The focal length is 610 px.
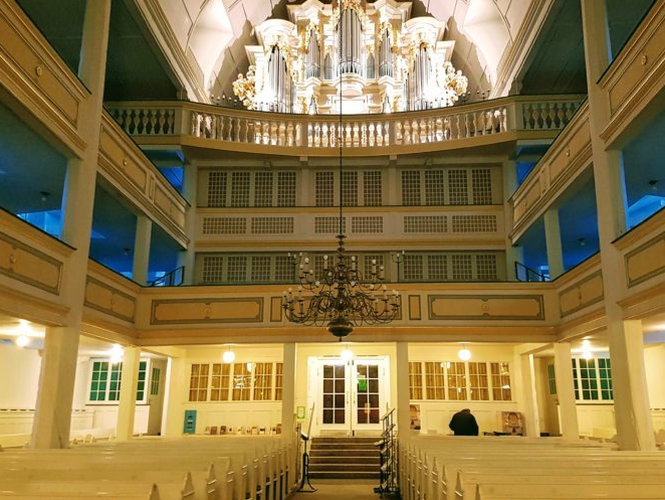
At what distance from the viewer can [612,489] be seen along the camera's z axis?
13.0 ft

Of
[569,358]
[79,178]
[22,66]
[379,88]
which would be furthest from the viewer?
[379,88]

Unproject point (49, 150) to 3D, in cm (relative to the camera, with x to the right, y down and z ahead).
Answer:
(-452, -159, 994)

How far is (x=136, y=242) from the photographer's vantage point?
1262 cm

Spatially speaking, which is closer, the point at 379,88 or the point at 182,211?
the point at 182,211

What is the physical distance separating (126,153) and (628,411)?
370 inches

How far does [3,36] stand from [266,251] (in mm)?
8175

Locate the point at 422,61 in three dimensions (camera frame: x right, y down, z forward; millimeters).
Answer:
(2602, -5433, 17432)

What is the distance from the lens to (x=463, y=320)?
1186 cm

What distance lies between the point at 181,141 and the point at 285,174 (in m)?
2.68

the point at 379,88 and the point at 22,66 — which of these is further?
the point at 379,88

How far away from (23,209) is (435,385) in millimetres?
10103

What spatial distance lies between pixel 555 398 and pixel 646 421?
23.8ft

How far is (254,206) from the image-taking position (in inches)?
598

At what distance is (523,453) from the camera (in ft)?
21.7

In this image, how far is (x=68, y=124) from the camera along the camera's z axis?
29.7 feet

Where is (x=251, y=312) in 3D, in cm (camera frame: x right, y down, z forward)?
(-158, 122, 1212)

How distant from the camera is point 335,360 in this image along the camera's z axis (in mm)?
14649

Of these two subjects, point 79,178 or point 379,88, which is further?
point 379,88

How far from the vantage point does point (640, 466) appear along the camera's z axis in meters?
5.01

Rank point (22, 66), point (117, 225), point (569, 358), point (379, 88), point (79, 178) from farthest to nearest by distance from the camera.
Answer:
point (379, 88) → point (117, 225) → point (569, 358) → point (79, 178) → point (22, 66)

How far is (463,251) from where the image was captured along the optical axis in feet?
48.1

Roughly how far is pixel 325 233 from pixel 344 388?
3.71 metres
